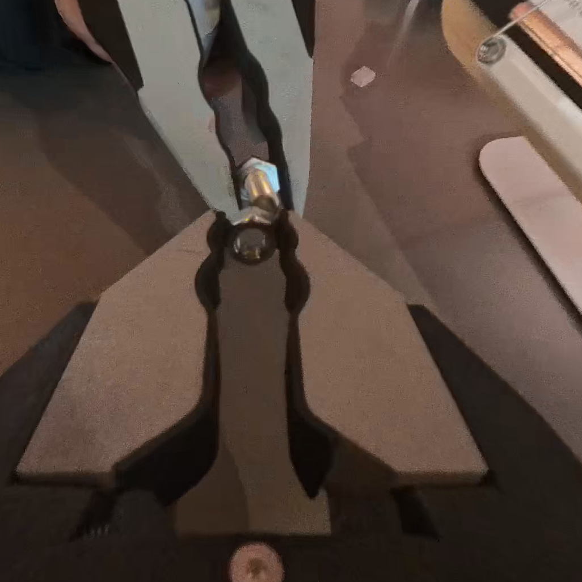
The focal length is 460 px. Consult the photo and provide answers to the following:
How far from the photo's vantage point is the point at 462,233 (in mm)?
276

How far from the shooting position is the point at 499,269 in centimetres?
26.9

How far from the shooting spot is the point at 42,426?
0.224 feet

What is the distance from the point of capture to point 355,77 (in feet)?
1.068

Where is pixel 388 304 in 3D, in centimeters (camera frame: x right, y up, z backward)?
(2.0, -0.2, -9.8)

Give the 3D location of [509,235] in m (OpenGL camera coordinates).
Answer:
(0.128, 0.036, -0.283)

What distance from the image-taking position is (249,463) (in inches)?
7.54

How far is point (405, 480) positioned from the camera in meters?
0.067

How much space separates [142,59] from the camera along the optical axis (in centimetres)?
15.7

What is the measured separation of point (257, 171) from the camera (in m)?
0.164

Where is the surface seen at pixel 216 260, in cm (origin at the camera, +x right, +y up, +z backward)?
(-1.9, 0.8, -10.8)

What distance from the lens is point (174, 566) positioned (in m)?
0.052
